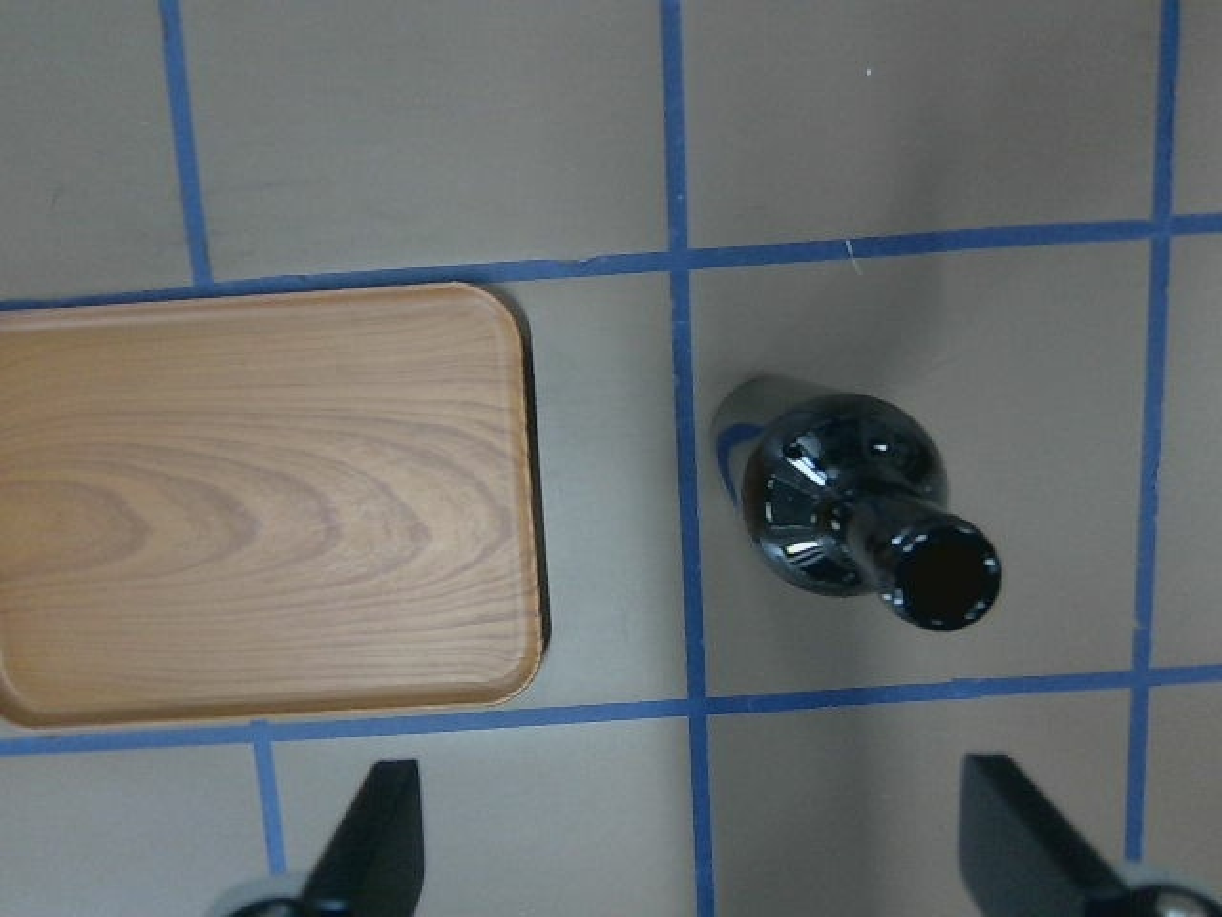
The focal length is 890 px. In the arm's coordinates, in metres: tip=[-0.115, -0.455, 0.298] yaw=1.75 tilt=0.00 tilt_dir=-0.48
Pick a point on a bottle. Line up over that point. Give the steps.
Bottle: pixel (833, 476)
Going straight down, the gripper lands at: (645, 501)
Gap right in the picture ≈ 0.058 m
Gap up in the picture ≈ 0.036 m
Picture right, in the arm's axes = (cos(yaw), sin(yaw)) = (cos(1.75), sin(1.75)) = (-0.178, 0.984)
Picture up, in the arm's axes = (-sin(yaw), cos(yaw)) = (-0.984, -0.178)
Move = gap right × picture right + gap up × picture up = 0.058 × (-0.178, 0.984) + 0.036 × (-0.984, -0.178) = (-0.046, 0.051) m
Goal = tip + move = (-0.115, -0.455) + (-0.046, 0.051) = (-0.161, -0.404) m
Distance to move = √((-0.046)² + 0.051²) = 0.069 m
Already lined up (within 0.02 m)? 0.069 ≥ 0.02, so no
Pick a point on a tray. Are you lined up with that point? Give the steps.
Tray: pixel (270, 495)
Going straight down, the gripper lands at: (645, 501)
Gap right in the picture ≈ -0.199 m
Gap up in the picture ≈ 0.008 m
Picture right, in the arm's axes = (cos(yaw), sin(yaw)) = (cos(1.75), sin(1.75)) = (-0.178, 0.984)
Picture up, in the arm's axes = (-sin(yaw), cos(yaw)) = (-0.984, -0.178)
Move = gap right × picture right + gap up × picture up = -0.199 × (-0.178, 0.984) + 0.008 × (-0.984, -0.178) = (0.028, -0.197) m
Goal = tip + move = (-0.115, -0.455) + (0.028, -0.197) = (-0.087, -0.652) m
Distance to move = √(0.028² + (-0.197)²) = 0.199 m
Lined up (within 0.02 m)? 0.199 ≥ 0.02, so no
